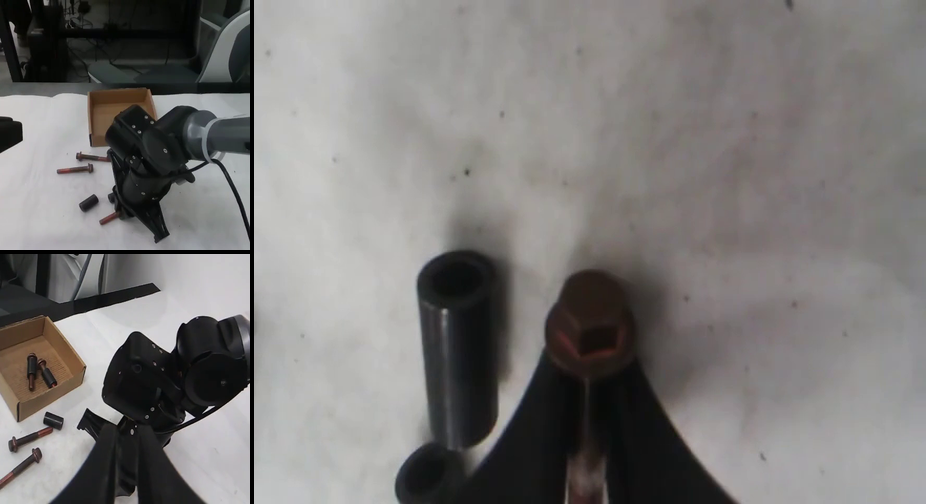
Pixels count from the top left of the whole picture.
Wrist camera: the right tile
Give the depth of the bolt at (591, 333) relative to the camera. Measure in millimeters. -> The depth is 85 mm.
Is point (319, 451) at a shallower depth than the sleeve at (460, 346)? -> no
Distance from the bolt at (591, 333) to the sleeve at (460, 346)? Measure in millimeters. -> It comes to 26 mm.
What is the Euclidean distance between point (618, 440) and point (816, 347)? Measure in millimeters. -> ~47 mm
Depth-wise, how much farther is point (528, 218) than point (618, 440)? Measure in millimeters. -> 23 mm farther.
